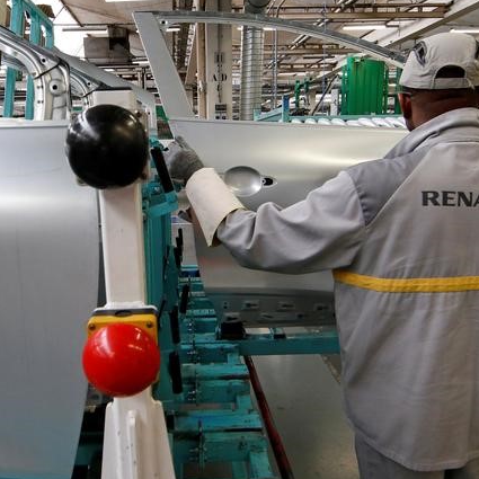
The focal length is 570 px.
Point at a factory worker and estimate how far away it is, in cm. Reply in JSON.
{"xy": [424, 287], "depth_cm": 126.5}
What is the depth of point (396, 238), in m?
1.25
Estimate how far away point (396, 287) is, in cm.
127.2
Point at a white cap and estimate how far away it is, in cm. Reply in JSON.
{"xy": [443, 58], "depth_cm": 130.3}
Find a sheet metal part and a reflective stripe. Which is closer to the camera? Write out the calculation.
Sheet metal part: pixel (282, 189), depth ≈ 183.6 cm
Reflective stripe: pixel (448, 282), depth ≈ 126.2 cm
Compare the depths: 126.2 < 183.6
Answer: reflective stripe
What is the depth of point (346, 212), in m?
1.26
